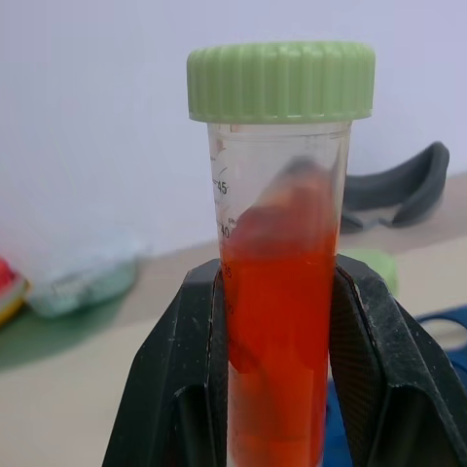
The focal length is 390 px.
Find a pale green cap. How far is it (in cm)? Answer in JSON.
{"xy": [273, 82], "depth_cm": 6.0}
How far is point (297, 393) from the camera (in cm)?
8.6
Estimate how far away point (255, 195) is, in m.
0.070
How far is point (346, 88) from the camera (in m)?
0.062
